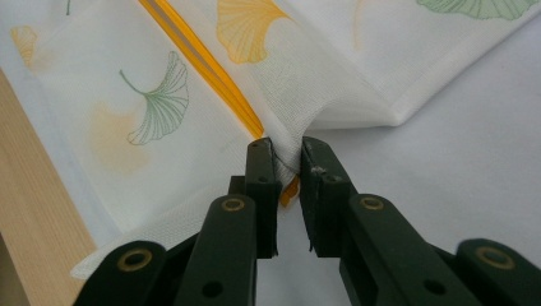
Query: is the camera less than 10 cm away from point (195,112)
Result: Nope.
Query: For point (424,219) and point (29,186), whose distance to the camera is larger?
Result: Point (29,186).
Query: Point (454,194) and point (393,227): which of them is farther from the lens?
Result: Point (454,194).
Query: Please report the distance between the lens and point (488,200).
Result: 10.9 cm.
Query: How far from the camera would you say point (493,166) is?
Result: 11.1 cm.
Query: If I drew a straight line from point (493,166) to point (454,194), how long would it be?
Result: 1.9 cm.
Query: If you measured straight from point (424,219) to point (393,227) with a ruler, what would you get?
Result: 6.4 cm.
